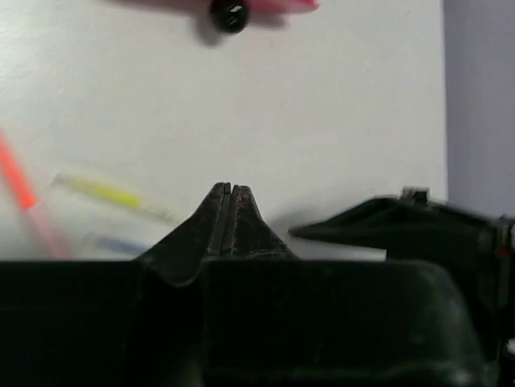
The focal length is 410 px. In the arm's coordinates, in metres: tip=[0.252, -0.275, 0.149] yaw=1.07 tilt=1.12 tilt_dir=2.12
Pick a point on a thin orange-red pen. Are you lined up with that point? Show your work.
Thin orange-red pen: at (13, 177)
Going straight down, the gripper lands at: (77, 178)
Error right in the image ≈ -0.035 m
Error up in the image ≈ 0.002 m
Image right, in the arm's axes = (cos(yaw), sin(yaw)) = (cos(1.07), sin(1.07)) = (0.480, 0.877)
Image up, in the arm's axes = (-sin(yaw), cos(yaw)) = (-0.877, 0.480)
Move = error right × image right + error up × image up = -0.035 × (0.480, 0.877) + 0.002 × (-0.877, 0.480) = (-0.019, -0.030) m
Goal = tip + move = (0.252, -0.275) + (-0.019, -0.030) = (0.233, -0.305) m
Length of the move = √((-0.019)² + (-0.030)²) = 0.036 m
Lined up (within 0.02 m)? 0.036 ≥ 0.02, so no
